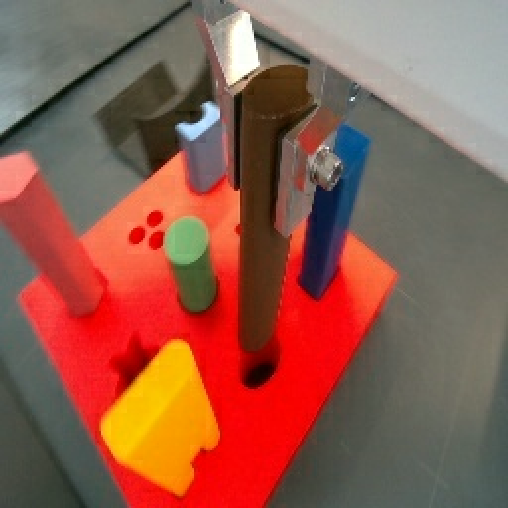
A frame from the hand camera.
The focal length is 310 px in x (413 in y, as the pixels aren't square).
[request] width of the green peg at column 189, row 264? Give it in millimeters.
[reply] 29 mm
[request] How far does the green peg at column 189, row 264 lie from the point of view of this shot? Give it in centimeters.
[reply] 21.1 cm
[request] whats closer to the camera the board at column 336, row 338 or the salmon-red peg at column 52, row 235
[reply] the salmon-red peg
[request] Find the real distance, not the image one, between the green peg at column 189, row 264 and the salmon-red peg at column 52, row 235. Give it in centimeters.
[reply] 8.9 cm
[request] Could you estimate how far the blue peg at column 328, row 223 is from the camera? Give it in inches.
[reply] 7.8 in
